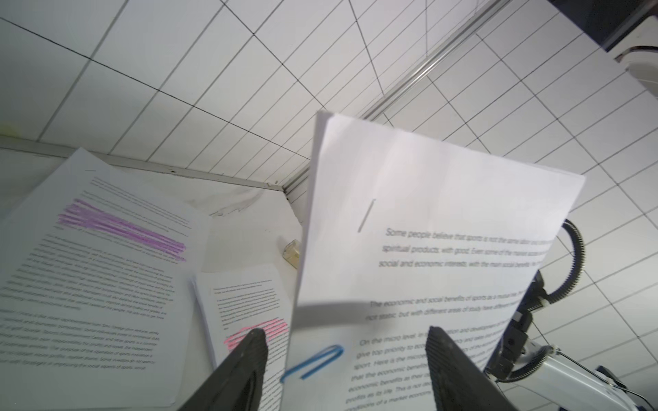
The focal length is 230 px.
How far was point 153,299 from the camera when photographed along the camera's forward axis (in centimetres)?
31.2

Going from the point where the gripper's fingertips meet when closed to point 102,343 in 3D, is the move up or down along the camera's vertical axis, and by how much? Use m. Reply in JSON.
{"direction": "down", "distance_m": 0.088}

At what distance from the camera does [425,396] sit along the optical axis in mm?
137

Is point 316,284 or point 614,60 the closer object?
point 316,284

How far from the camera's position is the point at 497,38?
0.64m

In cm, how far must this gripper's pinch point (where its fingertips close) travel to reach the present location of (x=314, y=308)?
1.8

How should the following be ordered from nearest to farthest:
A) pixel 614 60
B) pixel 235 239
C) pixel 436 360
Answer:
pixel 436 360
pixel 235 239
pixel 614 60

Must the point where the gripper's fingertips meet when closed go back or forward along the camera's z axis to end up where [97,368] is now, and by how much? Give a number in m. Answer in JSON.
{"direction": "forward", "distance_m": 0.143}

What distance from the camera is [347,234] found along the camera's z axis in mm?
85

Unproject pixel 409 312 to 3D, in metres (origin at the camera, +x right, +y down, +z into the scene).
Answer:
(0.033, 0.048, 0.111)

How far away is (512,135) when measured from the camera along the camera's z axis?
2.021 ft

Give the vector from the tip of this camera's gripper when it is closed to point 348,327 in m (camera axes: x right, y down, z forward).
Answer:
(0.003, -0.002, 0.004)

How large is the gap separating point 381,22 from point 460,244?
53.7cm

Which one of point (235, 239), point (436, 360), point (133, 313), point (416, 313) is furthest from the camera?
point (235, 239)

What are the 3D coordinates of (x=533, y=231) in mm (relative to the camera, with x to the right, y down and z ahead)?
(102, 12, 122)

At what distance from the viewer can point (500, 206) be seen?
0.354ft

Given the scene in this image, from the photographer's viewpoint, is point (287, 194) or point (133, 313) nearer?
point (133, 313)

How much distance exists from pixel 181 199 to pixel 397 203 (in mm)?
481

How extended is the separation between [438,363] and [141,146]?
1.787ft

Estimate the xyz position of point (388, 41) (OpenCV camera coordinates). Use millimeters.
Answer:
(112, -365, 544)

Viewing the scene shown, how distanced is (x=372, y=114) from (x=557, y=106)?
0.47 m

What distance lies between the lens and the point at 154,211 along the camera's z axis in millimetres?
383

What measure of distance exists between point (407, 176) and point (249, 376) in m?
0.09

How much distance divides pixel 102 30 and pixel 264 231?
42.3cm

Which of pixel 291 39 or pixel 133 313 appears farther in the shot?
pixel 291 39

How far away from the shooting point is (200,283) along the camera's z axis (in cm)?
37.8

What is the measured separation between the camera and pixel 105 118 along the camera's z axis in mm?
350
